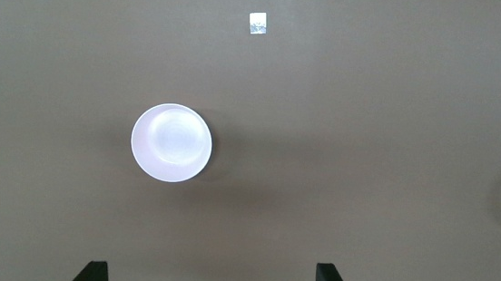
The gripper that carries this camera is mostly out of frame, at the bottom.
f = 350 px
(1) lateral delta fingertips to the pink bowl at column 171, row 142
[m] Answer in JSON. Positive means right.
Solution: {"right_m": -0.096}
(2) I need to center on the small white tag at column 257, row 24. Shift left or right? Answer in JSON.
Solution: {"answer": "right"}
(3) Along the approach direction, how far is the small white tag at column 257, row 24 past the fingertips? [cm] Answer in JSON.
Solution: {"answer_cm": 38.8}
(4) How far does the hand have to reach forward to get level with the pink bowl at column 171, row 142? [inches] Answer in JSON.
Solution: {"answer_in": 16.2}
